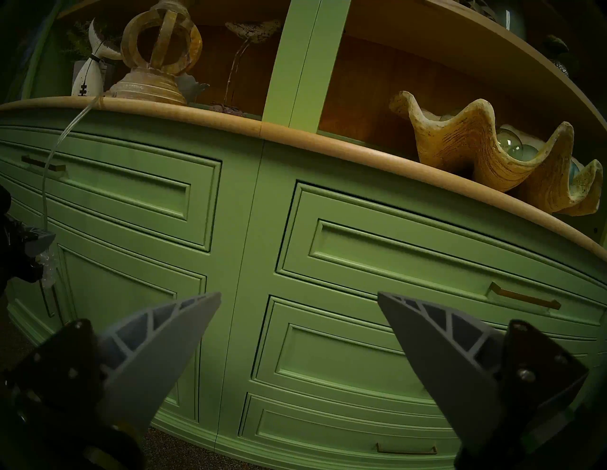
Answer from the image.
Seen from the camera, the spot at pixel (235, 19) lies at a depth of 521 mm.
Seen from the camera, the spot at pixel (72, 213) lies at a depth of 354 mm.
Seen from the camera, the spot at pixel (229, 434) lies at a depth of 494 mm.
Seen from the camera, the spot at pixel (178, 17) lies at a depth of 288 mm.
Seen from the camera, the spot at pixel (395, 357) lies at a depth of 363 mm.
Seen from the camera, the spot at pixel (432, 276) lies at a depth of 313 mm.
